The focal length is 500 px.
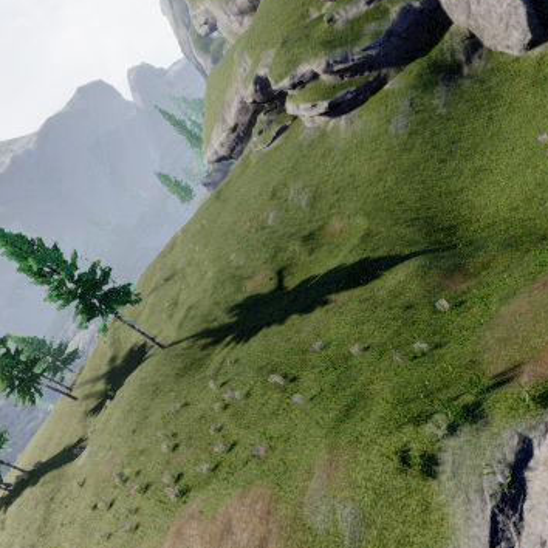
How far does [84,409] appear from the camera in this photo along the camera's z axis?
48.9 metres

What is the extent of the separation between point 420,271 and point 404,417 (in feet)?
38.9

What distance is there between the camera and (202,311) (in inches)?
1583

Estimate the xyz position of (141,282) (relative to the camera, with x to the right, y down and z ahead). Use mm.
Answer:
(-15523, 1205, 60183)

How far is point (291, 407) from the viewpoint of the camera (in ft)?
73.9

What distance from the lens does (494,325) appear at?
17.6 meters

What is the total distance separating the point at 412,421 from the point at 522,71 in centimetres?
2795

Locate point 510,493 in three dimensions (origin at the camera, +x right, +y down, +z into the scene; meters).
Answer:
(5.62, 5.23, 11.14)

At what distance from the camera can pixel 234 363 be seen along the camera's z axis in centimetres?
3134

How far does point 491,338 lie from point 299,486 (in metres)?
8.45

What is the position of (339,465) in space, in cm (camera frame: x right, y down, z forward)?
(217, 627, 1575)

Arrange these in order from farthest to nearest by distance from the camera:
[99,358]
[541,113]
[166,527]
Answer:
[99,358]
[541,113]
[166,527]

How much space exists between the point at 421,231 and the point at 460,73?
564 inches

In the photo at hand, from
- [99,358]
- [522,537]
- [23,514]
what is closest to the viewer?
[522,537]

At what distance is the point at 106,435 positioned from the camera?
35920 millimetres

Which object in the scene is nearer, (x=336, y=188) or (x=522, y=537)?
(x=522, y=537)

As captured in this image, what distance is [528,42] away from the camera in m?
31.8

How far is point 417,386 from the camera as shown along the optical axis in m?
16.9

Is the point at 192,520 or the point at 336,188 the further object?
the point at 336,188

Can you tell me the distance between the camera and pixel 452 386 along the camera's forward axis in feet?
51.0

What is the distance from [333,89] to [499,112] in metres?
14.4

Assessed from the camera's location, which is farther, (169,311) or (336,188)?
(169,311)

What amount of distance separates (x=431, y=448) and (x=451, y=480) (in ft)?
3.51
